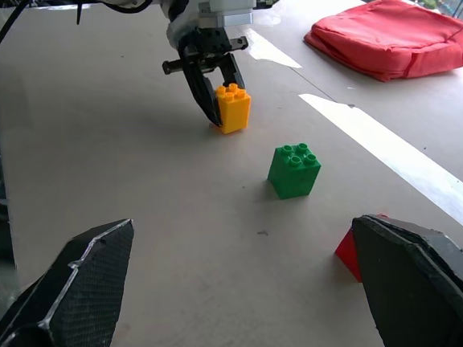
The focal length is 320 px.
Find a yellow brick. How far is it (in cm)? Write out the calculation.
Pixel: (233, 100)
Opposite edges: (232, 83), (236, 130)
Apparent span = sqrt((236 - 232)^2 + (130 - 83)^2) = 47 px
Actual span ≈ 5.0 cm
Distance from the camera = focal length * actual span / apparent span = 320 * 5.0 / 47 = 34.0 cm
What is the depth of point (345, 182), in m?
0.320
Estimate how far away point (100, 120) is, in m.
0.353
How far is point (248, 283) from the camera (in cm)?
23.3
